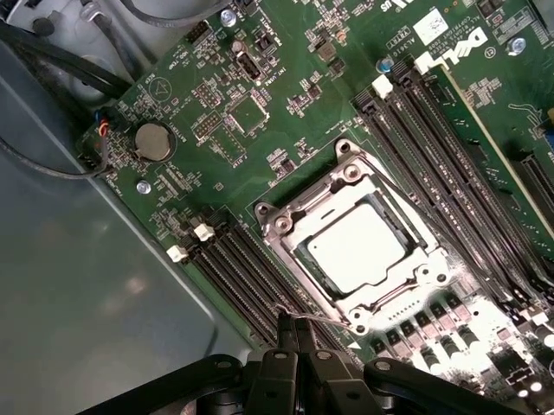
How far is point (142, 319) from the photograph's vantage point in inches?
6.68

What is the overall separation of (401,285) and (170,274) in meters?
0.135

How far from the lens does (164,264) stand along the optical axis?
20.4 cm

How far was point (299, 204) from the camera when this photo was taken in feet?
0.623

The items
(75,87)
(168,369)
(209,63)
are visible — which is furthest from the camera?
(75,87)

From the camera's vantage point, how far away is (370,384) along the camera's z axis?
0.104 metres

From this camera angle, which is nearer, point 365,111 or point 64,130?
point 365,111

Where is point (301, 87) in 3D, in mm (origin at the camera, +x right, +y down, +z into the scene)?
(14, -67, 181)

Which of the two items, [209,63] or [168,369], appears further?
[209,63]

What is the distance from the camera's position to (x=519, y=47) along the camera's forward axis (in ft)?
0.547

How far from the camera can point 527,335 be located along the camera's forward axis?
0.677 ft

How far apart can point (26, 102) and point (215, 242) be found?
130 mm

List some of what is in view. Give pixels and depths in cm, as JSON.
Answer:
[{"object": "cpu", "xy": [354, 246], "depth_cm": 19.2}, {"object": "green motherboard", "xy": [216, 112], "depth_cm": 18.8}]

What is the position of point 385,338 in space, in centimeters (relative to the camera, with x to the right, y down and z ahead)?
(6.9, 7.8, 21.4)

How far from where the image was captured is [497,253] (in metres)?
0.191

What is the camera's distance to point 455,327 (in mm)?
208

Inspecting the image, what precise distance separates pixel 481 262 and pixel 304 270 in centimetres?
10.1

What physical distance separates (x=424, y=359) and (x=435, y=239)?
0.262 ft
